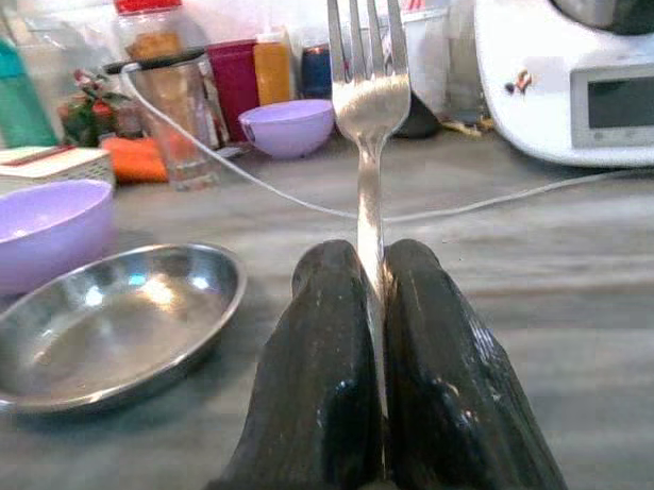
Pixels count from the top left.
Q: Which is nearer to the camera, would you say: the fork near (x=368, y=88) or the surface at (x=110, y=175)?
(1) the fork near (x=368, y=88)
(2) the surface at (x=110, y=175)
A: (1) the fork near (x=368, y=88)
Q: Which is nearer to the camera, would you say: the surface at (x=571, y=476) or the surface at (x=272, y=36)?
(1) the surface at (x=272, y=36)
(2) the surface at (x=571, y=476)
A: (2) the surface at (x=571, y=476)
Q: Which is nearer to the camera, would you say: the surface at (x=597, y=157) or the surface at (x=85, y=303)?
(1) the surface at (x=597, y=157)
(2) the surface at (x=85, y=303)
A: (2) the surface at (x=85, y=303)
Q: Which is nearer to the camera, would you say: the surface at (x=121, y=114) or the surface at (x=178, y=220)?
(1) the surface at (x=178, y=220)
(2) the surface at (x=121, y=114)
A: (1) the surface at (x=178, y=220)
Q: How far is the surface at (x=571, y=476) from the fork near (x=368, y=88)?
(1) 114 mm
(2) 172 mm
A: (2) 172 mm
